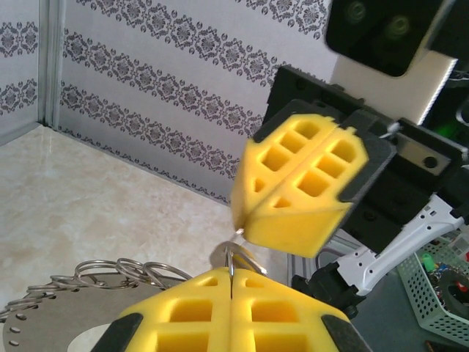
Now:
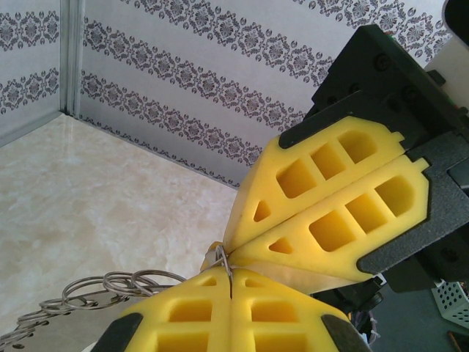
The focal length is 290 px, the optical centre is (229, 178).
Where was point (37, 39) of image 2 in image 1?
[14, 49]
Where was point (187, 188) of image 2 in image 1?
[168, 201]
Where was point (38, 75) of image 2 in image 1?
[15, 85]
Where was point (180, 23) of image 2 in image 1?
[162, 37]
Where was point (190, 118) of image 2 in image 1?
[172, 130]
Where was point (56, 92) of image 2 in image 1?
[33, 102]
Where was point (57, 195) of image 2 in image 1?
[32, 210]
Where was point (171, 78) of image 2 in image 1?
[152, 91]
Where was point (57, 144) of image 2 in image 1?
[34, 157]
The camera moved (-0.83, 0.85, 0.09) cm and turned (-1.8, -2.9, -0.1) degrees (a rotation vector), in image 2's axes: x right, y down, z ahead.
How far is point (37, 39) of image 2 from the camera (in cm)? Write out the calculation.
Same point in image 1: (14, 49)
Lens distortion: small
Corrected for the turn = (14, 49) rotated by (1.8, 2.9, 0.1) degrees = (33, 42)
Parallax in x = 33 − 37 = -4 px, too small to triangulate
Depth ≈ 63.0 cm
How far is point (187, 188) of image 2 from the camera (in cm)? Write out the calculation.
Same point in image 1: (168, 201)
Lens distortion: small
Corrected for the turn = (168, 201) rotated by (1.8, 2.9, 0.1) degrees = (183, 192)
Parallax in x = 183 − 187 = -4 px, too small to triangulate
Depth ≈ 70.5 cm
